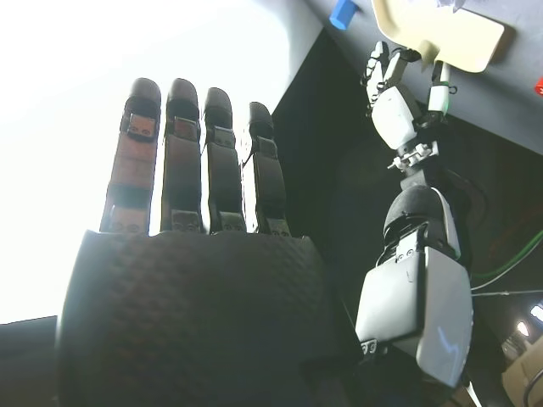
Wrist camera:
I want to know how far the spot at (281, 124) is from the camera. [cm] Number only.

68

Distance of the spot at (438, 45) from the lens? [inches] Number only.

17

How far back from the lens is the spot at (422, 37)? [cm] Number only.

44

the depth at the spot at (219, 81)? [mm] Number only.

554

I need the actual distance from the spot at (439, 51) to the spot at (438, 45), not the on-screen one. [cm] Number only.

1

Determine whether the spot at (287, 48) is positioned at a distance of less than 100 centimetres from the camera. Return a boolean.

true

